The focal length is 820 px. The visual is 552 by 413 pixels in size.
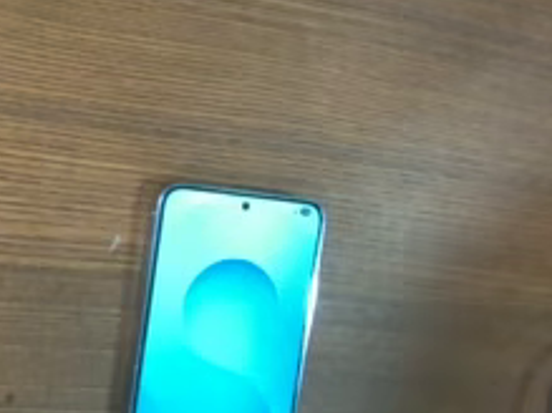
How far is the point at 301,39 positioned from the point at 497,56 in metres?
0.097

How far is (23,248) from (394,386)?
0.575 feet

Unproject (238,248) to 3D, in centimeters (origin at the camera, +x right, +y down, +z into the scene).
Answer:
(-1.5, 1.6, 31.8)

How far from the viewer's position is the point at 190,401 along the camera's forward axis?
0.315 metres

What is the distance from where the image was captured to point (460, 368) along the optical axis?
1.277ft

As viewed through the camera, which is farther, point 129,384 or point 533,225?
point 533,225

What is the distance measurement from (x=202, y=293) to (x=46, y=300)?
0.195 ft

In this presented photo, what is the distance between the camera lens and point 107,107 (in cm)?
29.6

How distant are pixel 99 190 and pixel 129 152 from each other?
18 millimetres

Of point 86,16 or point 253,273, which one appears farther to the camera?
point 253,273

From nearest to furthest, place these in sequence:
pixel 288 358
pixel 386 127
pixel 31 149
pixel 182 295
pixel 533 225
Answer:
pixel 31 149 → pixel 182 295 → pixel 288 358 → pixel 386 127 → pixel 533 225

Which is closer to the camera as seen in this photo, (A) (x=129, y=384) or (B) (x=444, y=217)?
(A) (x=129, y=384)

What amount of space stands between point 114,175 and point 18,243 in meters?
0.044

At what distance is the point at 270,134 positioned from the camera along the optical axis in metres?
0.331

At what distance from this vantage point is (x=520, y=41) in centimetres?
38.8

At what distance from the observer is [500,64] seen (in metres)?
0.384

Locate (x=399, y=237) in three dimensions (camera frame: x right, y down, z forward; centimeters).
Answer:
(4.9, 1.3, 36.6)

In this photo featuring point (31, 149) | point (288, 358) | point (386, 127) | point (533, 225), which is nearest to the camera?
point (31, 149)

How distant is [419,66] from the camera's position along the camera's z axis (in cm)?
36.3

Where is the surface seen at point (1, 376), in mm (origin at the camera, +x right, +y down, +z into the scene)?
(-99, 62, 285)

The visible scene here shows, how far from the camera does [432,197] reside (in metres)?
0.373

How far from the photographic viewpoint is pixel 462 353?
0.389 m

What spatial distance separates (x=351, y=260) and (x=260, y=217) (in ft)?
0.173
